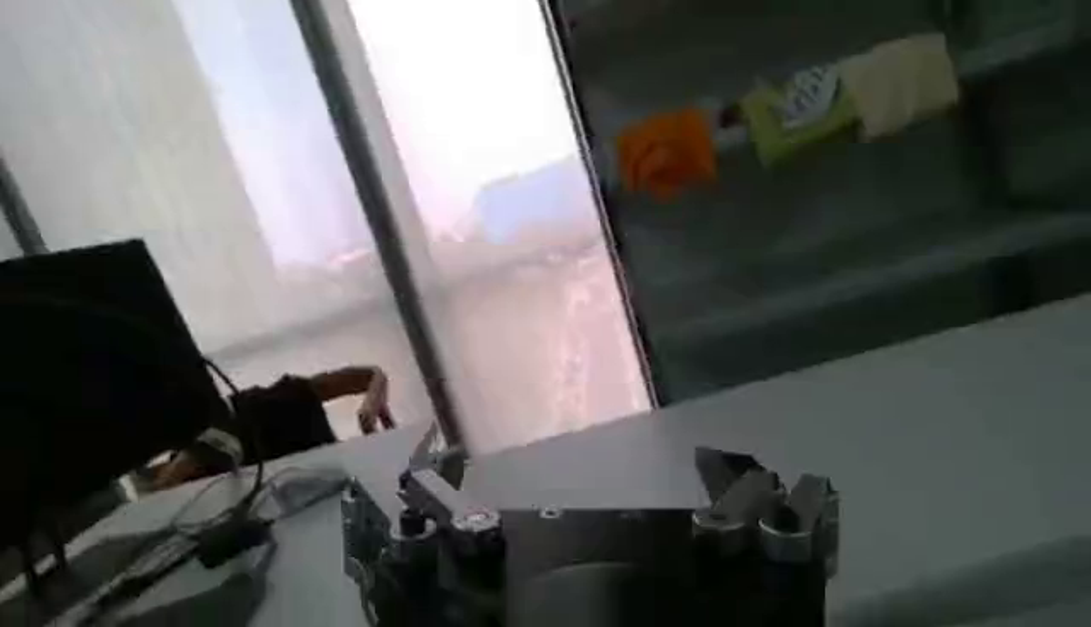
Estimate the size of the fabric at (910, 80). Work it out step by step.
True span ≈ 18.8 cm
Edges: (853, 100), (951, 66)
Apparent span = √((951 - 853)² + (100 - 66)²) = 104 px
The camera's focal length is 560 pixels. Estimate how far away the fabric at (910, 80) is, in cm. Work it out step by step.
Depth = focal length × true span / apparent span = 560 × 18.8 / 104 = 101.2 cm
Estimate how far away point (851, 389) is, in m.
0.571
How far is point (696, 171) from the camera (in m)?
1.091
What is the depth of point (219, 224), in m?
1.861
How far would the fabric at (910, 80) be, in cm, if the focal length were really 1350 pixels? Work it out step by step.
Depth = focal length × true span / apparent span = 1350 × 18.8 / 104 = 244.0 cm
